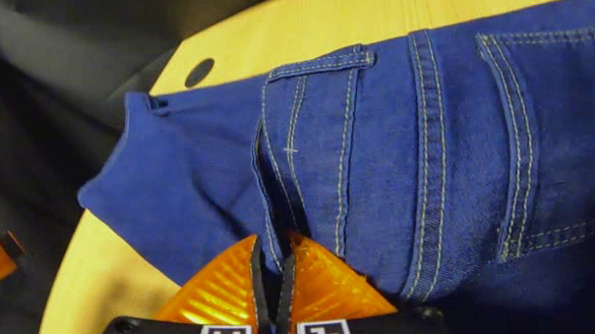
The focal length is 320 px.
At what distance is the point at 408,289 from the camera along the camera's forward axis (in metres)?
0.106

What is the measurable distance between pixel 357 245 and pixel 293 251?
26 millimetres

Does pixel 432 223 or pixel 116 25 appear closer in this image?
pixel 432 223

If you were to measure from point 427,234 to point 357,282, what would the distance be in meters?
0.032

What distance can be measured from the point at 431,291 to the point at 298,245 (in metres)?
0.060

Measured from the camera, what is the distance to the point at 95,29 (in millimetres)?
401

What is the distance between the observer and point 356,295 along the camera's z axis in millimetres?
104

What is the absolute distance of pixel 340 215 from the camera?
5.12 inches

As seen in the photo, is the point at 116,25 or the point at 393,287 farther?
the point at 116,25

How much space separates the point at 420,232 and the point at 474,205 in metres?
0.022

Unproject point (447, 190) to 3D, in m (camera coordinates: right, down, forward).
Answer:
(0.055, 0.012, 0.107)

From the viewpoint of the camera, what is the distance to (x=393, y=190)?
11.9 cm

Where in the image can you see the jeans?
(428, 152)

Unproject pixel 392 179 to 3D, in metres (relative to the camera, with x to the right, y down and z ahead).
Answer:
(0.037, 0.007, 0.121)

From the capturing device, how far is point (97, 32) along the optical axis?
0.409 metres

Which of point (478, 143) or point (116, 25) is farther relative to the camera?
point (116, 25)

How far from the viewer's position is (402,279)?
0.356ft

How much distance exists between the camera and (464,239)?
0.326 ft
